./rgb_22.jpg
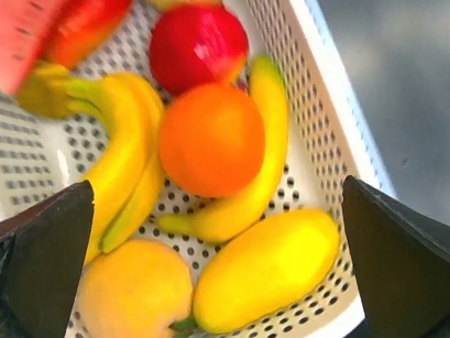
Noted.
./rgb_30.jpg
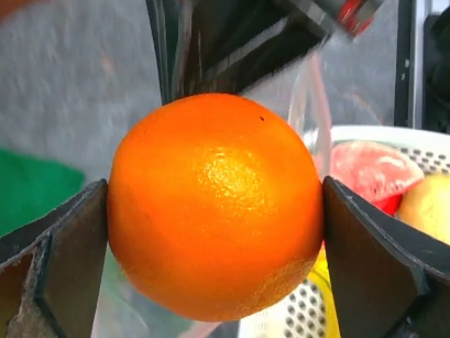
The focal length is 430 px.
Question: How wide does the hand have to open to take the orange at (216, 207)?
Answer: I'd say 6.5 centimetres.

